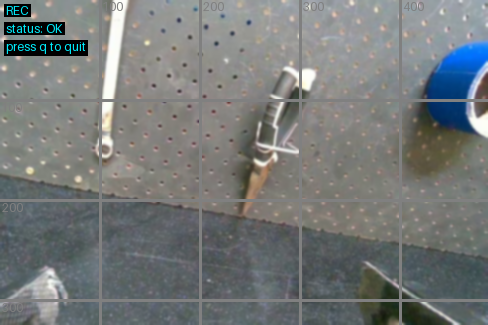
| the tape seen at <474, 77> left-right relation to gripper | right |
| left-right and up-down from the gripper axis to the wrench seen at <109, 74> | 10 centimetres to the left, then 2 centimetres up |
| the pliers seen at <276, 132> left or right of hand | right |
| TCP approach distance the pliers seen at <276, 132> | 23 centimetres |
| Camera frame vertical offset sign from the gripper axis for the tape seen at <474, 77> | up |
